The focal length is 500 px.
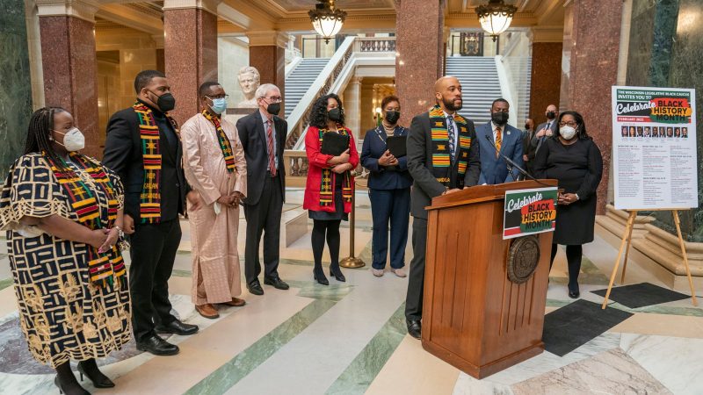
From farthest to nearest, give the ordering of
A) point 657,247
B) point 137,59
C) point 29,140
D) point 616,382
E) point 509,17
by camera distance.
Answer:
1. point 137,59
2. point 509,17
3. point 657,247
4. point 616,382
5. point 29,140

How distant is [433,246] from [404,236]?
197 centimetres

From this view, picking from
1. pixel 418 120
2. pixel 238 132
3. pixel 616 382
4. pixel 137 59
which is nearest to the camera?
pixel 616 382

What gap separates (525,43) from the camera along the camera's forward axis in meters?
13.6

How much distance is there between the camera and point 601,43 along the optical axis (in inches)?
283

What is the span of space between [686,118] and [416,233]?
273 cm

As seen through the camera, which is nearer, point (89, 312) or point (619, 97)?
point (89, 312)

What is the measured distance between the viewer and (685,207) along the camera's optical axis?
4.38 metres

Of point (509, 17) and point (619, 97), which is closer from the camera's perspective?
point (619, 97)

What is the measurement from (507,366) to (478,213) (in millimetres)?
1014

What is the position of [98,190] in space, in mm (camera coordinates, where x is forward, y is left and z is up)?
(2625, 1323, 35)

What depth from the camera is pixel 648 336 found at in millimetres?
3664

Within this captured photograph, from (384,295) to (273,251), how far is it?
109 cm

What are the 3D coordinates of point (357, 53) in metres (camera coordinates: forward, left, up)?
(20.20, -0.23, 5.83)

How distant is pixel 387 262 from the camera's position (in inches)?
222

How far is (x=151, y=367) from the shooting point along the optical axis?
10.0 feet

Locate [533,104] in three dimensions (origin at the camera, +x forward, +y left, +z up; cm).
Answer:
(1138, -414, 213)

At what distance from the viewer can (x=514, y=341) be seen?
10.2 ft

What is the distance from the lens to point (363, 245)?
6402 millimetres

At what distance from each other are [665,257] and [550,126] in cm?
218

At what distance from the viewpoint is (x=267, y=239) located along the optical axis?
14.9 ft

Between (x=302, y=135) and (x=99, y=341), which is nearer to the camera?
(x=99, y=341)

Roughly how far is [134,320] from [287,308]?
1221 mm
